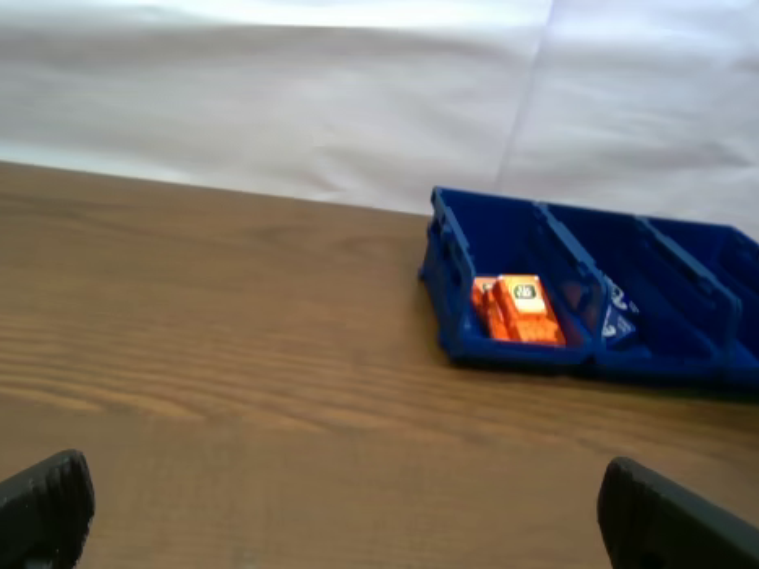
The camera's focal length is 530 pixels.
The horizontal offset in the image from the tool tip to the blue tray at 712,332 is 26.1 cm right.
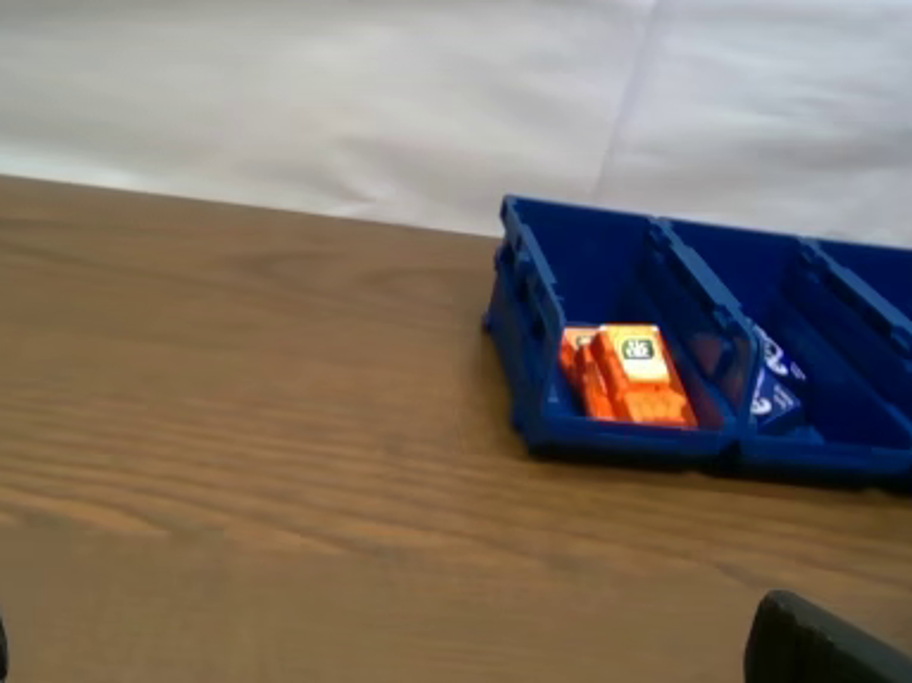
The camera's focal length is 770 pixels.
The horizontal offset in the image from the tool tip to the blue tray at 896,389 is 25.8 cm right.
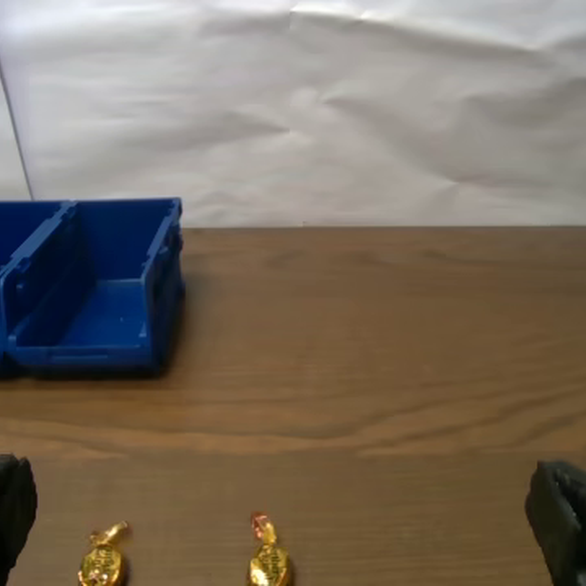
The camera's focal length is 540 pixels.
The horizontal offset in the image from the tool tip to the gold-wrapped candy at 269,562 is 1.0 cm left.
